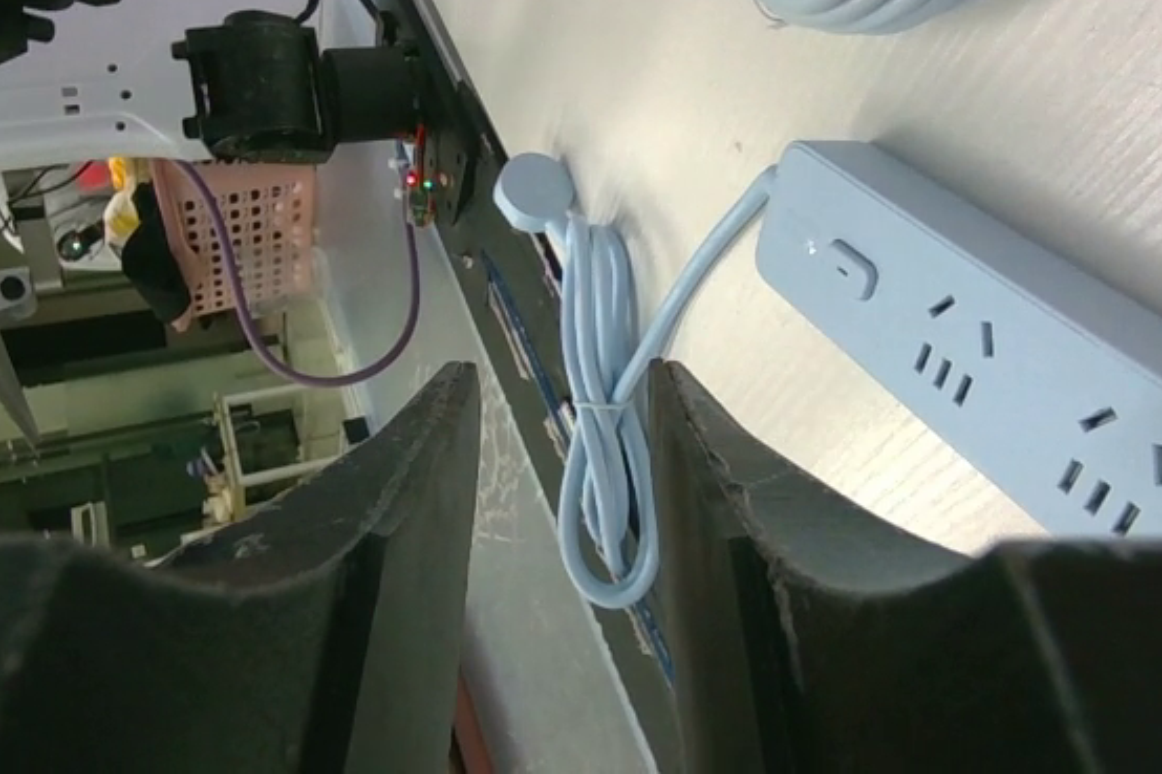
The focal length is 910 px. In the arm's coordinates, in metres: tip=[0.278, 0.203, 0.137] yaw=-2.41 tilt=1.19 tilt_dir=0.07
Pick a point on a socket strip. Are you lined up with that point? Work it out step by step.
Socket strip: at (1139, 439)
Where the gripper would land if it went straight down: (988, 292)
Error right in the image ~ 0.037 m
Error up in the image ~ -0.019 m
Image right, in the arm's axes = (cos(yaw), sin(yaw)) = (cos(-2.41), sin(-2.41)) = (-0.744, -0.668)
Image up, in the arm's axes = (-sin(yaw), cos(yaw)) = (0.668, -0.744)
Move = error right * image right + error up * image up = 0.037 * (-0.744, -0.668) + (-0.019) * (0.668, -0.744) = (-0.040, -0.011) m
Target = tip + move = (0.278, 0.203) + (-0.040, -0.011) = (0.238, 0.192) m
Distance to move = sqrt((-0.040)**2 + (-0.011)**2) = 0.041 m
Lined up (within 0.02 m)? 0.041 >= 0.02, so no
